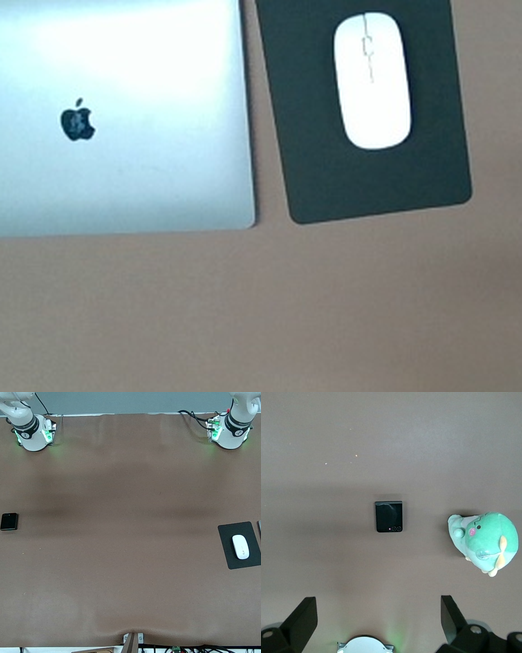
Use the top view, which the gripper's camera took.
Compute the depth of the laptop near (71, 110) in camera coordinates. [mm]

644 millimeters

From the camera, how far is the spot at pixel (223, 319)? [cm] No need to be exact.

66 centimeters

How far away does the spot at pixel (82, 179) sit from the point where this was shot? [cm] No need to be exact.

65 centimeters

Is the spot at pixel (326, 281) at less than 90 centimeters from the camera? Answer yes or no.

yes

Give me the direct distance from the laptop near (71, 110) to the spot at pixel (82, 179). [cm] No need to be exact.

6 centimeters

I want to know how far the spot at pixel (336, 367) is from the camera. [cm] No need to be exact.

65 centimeters

